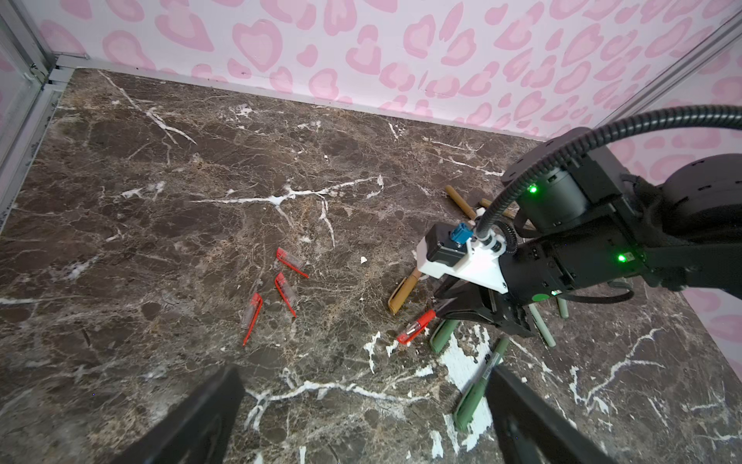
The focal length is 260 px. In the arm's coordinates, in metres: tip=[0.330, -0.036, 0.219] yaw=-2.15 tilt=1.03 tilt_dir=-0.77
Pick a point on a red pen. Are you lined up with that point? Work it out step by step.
Red pen: pixel (416, 327)
Going straight down, the gripper lands at: (295, 393)
Gap right in the picture ≈ 0.143 m
Gap up in the picture ≈ 0.067 m
Picture right, in the arm's axes = (cos(yaw), sin(yaw)) = (cos(-2.15), sin(-2.15)) = (-0.547, -0.837)
Picture up, in the arm's axes = (-sin(yaw), cos(yaw)) = (0.837, -0.547)
Move = gap right * picture right + gap up * picture up = 0.143 * (-0.547, -0.837) + 0.067 * (0.837, -0.547) = (-0.022, -0.156) m
Target = tip + move = (0.330, -0.036) + (-0.022, -0.156) = (0.308, -0.192) m
Distance to move = sqrt((-0.022)^2 + (-0.156)^2) = 0.158 m
Lined up (within 0.02 m)? 0.158 >= 0.02, so no
